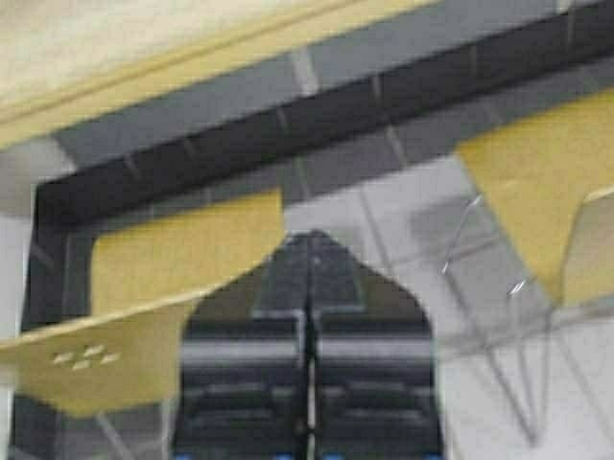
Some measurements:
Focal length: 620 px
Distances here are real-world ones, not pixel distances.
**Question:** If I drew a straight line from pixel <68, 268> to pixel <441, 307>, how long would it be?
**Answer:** My estimate is 101.0 cm.

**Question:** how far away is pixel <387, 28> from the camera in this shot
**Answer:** Somewhere near 151.7 cm.

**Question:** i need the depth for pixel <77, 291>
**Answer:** I'd say 161.4 cm.

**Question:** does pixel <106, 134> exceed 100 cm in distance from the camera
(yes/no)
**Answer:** Yes

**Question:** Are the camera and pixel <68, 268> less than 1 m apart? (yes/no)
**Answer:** No

